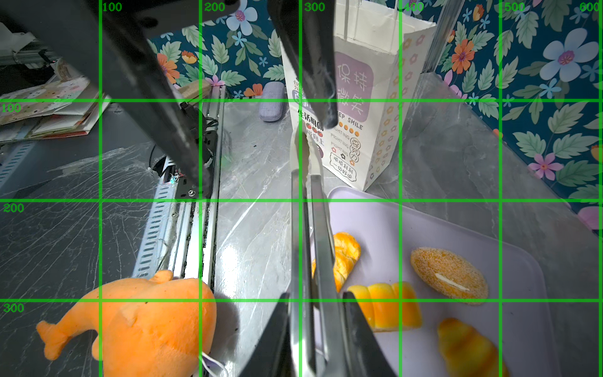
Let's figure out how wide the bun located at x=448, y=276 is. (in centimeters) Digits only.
6.1
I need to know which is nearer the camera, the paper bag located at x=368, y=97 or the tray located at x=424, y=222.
paper bag
